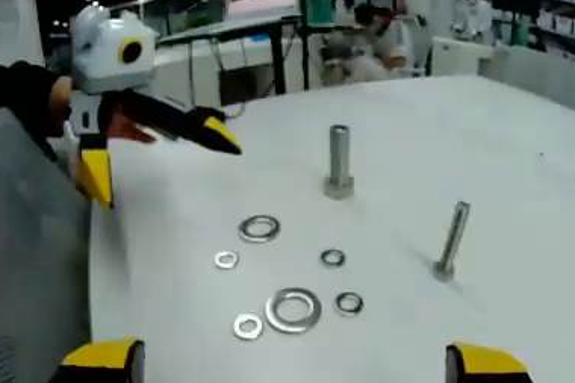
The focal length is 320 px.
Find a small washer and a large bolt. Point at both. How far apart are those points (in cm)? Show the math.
Small washer: pixel (247, 329), depth ≈ 18.5 cm
Large bolt: pixel (338, 185), depth ≈ 29.8 cm
Gap across the image ≈ 12.0 cm
Depth gap = 29.8 - 18.5 = 11.3 cm
Total distance = √(gap across the image² + depth gap²) = √(12.0² + 11.3²) = 16.5 cm
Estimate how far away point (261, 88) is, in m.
2.126
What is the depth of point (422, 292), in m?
0.196
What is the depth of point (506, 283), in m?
0.189
